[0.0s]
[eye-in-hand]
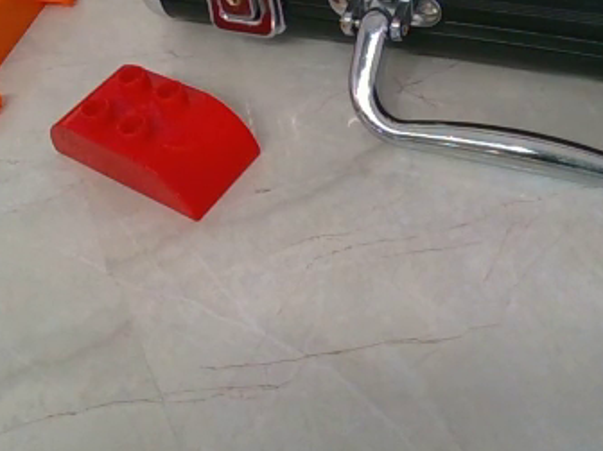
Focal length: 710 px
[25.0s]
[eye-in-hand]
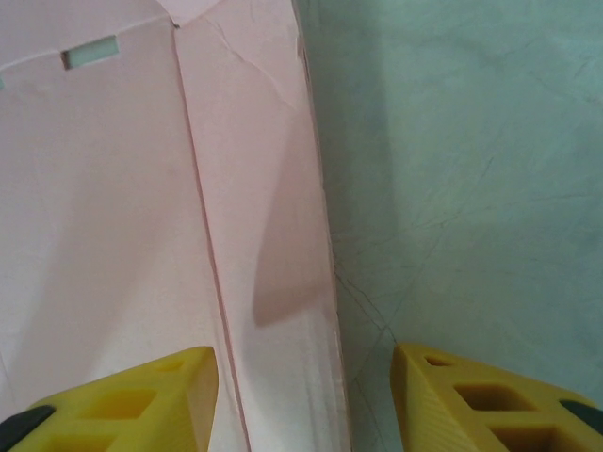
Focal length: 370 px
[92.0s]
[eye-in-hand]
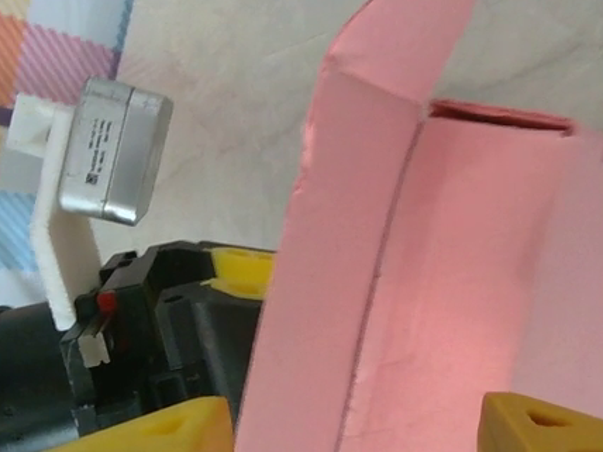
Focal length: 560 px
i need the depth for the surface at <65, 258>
In camera coordinates, the surface at <65, 258> has a depth of 177 mm.
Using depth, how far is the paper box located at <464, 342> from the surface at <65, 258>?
A straight line from the paper box located at <464, 342> to the surface at <65, 258> would be 122 mm long.
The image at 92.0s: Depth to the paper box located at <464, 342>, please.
The paper box located at <464, 342> has a depth from the camera of 130 mm.
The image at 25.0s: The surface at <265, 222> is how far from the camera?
The estimated depth of the surface at <265, 222> from the camera is 96 mm.
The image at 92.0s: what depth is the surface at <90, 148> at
The distance between the lens and the surface at <90, 148> is 170 mm.
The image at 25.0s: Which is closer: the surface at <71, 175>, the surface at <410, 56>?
Out of the surface at <71, 175> and the surface at <410, 56>, closest to the camera is the surface at <410, 56>.
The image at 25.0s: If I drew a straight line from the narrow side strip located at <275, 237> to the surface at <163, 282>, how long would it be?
The estimated distance from the surface at <163, 282> to the narrow side strip located at <275, 237> is 40 mm.
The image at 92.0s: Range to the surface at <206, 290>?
The distance between the camera and the surface at <206, 290> comes out to 173 mm.
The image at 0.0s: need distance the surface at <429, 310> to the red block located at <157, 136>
The distance of the surface at <429, 310> from the red block located at <157, 136> is about 95 mm.
